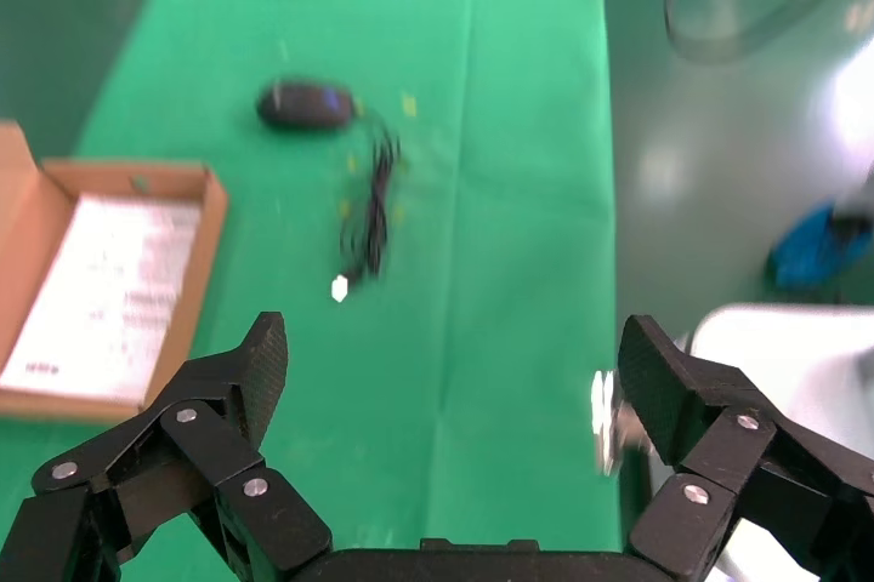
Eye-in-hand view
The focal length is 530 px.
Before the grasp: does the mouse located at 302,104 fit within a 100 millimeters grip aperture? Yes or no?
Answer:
Yes.
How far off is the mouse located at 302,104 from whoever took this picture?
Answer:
57.9 centimeters.
